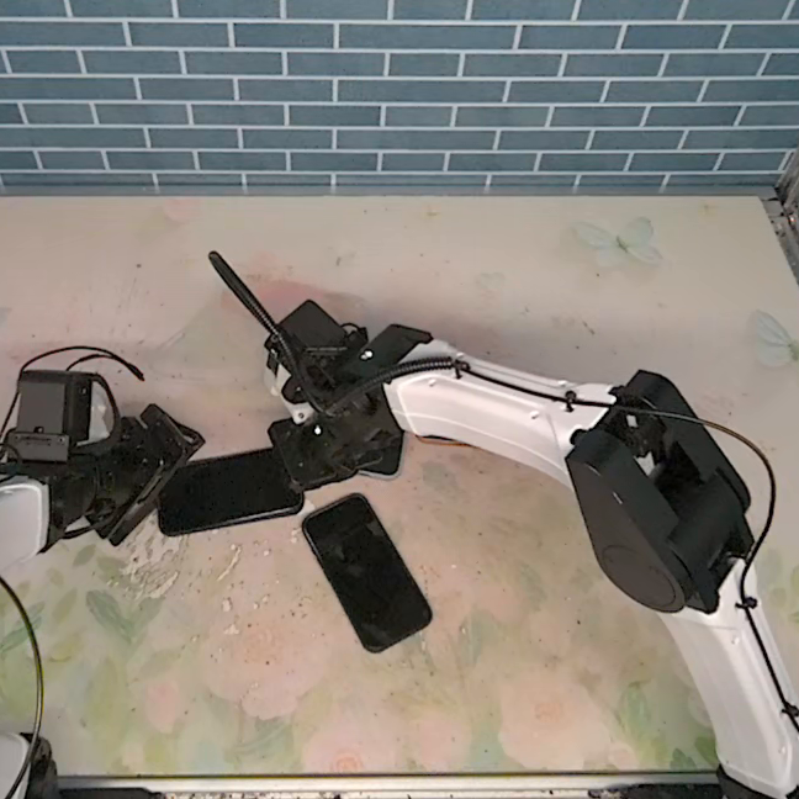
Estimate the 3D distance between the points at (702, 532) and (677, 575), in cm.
3.3
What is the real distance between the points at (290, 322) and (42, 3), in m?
0.530
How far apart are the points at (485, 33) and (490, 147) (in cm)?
18.5
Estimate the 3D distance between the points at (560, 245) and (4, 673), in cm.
81.0
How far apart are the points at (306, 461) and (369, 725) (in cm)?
23.8
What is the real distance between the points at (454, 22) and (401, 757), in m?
0.777
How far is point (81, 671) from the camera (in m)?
0.844
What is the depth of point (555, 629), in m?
0.870
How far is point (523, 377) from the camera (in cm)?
64.6
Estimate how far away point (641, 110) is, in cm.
117.5
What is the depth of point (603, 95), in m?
1.153
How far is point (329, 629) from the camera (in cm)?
86.6
